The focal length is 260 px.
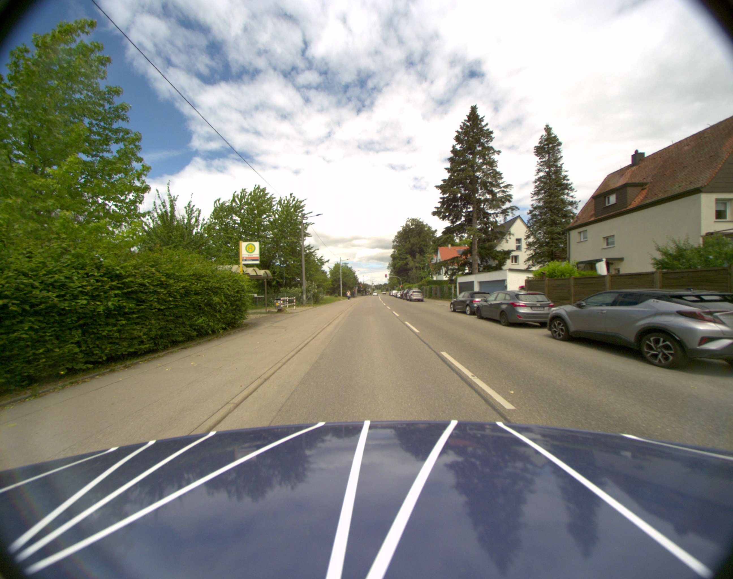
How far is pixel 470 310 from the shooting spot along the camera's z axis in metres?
15.2

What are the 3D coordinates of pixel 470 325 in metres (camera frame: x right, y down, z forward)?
(4.68, 1.53, 11.75)

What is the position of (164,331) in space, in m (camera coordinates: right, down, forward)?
(-4.94, 0.95, 6.25)

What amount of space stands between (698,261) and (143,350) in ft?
62.3

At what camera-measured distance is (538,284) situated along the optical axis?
1529 centimetres

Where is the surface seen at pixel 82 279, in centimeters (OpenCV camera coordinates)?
(-513, -23, 464)

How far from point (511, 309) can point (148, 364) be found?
11.6 m

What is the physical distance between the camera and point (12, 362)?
11.9 feet

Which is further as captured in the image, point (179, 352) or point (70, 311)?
point (179, 352)

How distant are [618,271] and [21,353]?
93.1 feet

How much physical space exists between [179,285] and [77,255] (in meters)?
1.92

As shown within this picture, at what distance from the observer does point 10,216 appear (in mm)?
4626

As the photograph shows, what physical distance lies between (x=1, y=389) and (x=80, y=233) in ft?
13.6

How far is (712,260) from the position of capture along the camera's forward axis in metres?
9.69

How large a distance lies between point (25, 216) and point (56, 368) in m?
2.88

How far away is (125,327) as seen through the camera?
17.4 feet

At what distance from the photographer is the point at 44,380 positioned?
4079 millimetres

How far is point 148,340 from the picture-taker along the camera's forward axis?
5719mm

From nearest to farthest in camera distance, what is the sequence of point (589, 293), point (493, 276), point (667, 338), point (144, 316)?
point (667, 338), point (144, 316), point (589, 293), point (493, 276)

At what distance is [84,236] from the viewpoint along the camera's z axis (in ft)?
17.8

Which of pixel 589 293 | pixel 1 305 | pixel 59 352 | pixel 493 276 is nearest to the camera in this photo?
pixel 1 305

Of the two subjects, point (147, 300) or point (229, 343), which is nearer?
point (147, 300)

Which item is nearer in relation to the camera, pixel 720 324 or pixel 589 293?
pixel 720 324
